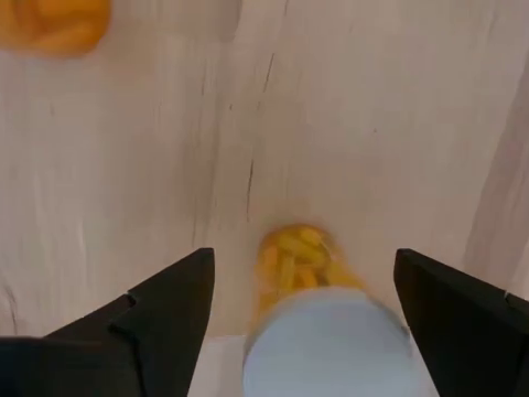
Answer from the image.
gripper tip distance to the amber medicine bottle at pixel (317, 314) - 2.8 cm
